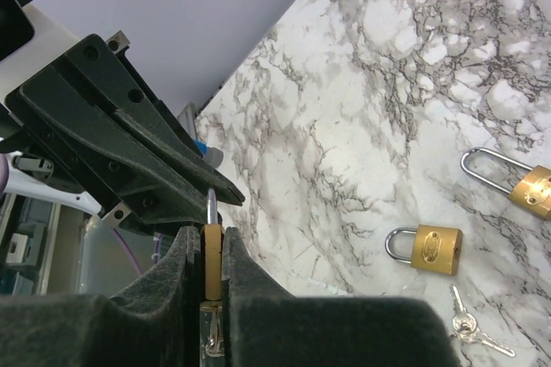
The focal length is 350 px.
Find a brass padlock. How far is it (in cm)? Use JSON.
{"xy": [436, 248], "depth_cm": 27.1}
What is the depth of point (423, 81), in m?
0.339
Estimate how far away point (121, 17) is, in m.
0.597
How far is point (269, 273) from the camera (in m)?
0.415
